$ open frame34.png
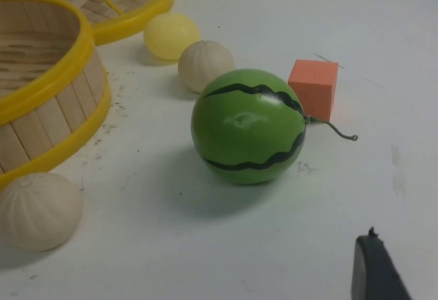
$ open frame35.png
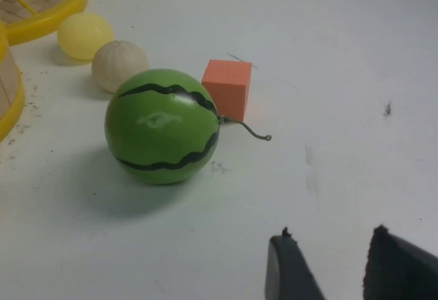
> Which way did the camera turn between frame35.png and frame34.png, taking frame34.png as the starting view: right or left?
right
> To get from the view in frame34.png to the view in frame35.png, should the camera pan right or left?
right
